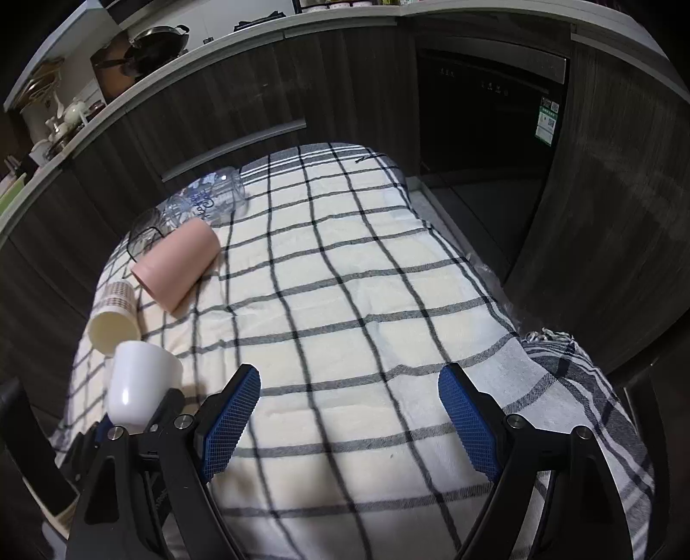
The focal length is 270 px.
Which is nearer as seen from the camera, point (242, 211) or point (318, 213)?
point (318, 213)

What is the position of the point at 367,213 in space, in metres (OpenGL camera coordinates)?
(0.022, 0.102, -0.315)

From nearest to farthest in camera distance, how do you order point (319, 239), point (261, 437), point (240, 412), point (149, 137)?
1. point (240, 412)
2. point (261, 437)
3. point (319, 239)
4. point (149, 137)

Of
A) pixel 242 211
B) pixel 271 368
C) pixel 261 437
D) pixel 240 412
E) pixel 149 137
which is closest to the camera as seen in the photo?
pixel 240 412

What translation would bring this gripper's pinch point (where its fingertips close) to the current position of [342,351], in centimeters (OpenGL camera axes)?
(-0.7, -0.9, -8.8)

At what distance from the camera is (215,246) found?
293mm

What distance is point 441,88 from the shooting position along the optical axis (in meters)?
0.555

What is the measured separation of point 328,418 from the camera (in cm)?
18.6

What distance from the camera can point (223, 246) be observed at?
33.0 cm

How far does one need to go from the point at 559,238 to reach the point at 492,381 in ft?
1.296

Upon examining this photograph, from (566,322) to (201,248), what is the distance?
0.646m

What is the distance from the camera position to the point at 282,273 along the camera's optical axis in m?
0.280

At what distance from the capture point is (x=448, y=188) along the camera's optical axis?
0.805m

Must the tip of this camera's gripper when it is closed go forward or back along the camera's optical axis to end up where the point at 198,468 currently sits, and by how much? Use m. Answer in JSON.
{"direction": "back", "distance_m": 0.073}

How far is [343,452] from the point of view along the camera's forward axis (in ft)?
0.553

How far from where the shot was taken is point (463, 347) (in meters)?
0.200

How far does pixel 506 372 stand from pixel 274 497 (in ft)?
0.639

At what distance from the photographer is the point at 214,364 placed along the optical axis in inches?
8.83

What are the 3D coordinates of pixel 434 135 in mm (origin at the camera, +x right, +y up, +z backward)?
(288, 542, -745)

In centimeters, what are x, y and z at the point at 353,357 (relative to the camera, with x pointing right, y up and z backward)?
(0.4, -4.9, -21.3)

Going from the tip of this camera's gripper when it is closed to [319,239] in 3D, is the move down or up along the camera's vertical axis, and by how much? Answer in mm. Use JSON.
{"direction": "up", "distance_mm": 103}

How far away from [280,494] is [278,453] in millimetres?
34

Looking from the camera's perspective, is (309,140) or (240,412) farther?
(309,140)

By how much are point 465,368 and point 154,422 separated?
0.231 metres

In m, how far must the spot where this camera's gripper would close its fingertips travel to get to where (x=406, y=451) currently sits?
0.087

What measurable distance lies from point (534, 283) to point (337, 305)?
0.495 m

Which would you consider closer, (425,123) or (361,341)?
(361,341)
